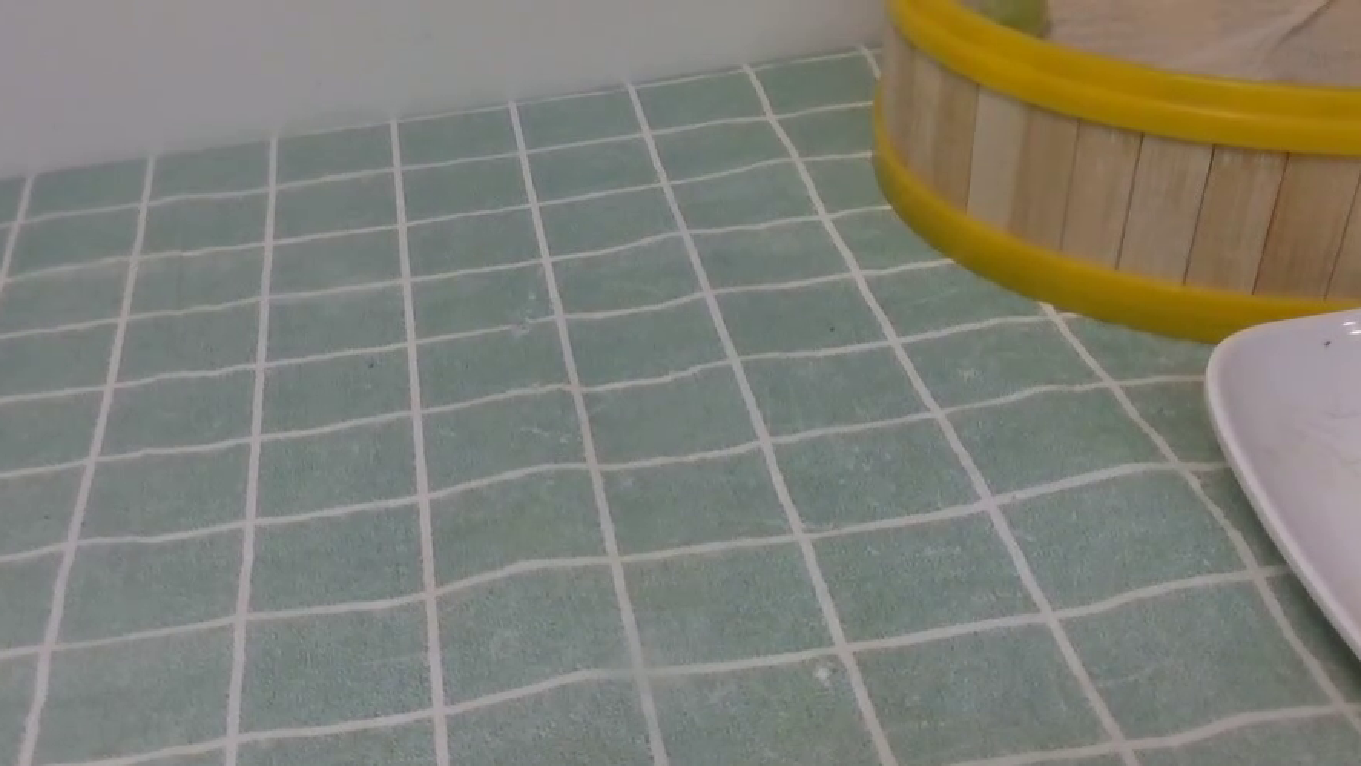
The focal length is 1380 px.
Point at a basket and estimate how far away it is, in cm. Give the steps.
Position in the image: (1192, 204)
Edges: (1183, 337), (1220, 79)
Span in the image = sqrt((1220 - 1183)**2 + (337 - 79)**2) = 261 px
Real span ~ 7.1 cm
Depth = focal length * real span / span in the image = 1380 * 7.1 / 261 = 37.5 cm
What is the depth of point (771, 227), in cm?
46.3
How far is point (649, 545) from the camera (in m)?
0.345
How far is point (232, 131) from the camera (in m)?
0.545
